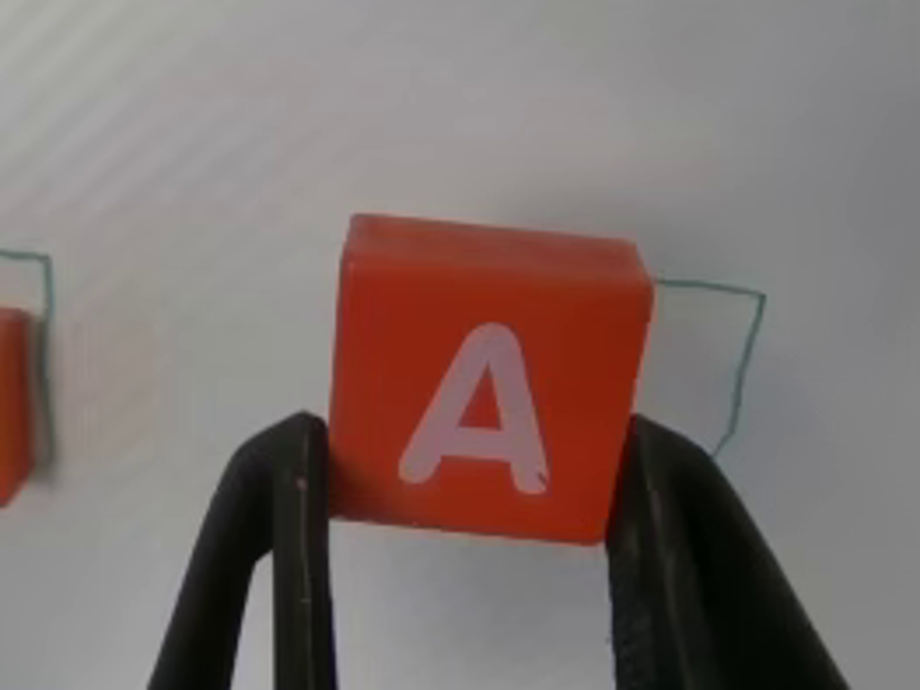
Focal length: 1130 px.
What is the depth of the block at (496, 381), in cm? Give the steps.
Physical size ≈ 3.0 cm
Opposite edges: (334, 364), (630, 395)
Size in pixels = √((630 - 334)² + (395 - 364)²) = 298 px
Depth = focal length × physical size / size in pixels = 1130 × 3.0 / 298 = 11.4 cm
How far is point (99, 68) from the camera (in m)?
0.16
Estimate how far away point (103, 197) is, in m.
0.17
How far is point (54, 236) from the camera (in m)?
0.17
